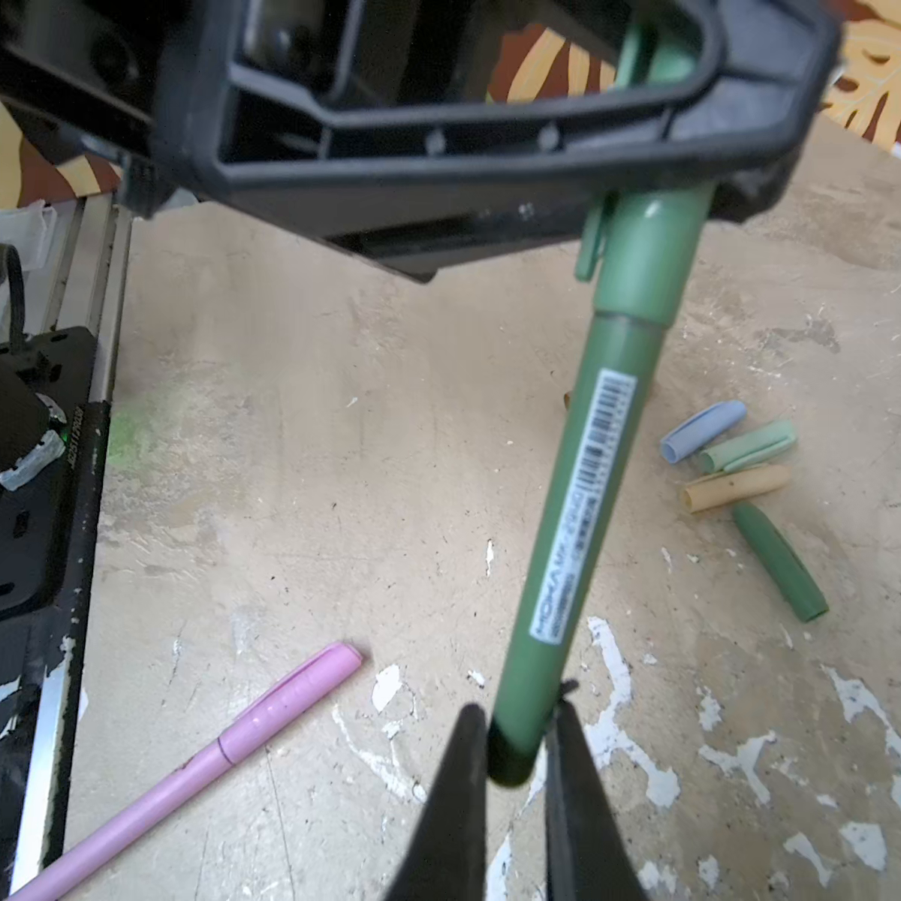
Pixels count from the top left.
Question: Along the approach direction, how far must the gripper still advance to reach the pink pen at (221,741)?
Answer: 0.068 m

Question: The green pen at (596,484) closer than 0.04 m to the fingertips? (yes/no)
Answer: no

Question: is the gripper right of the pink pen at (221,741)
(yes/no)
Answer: yes

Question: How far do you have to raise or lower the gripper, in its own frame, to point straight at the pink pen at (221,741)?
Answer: 0.097 m down

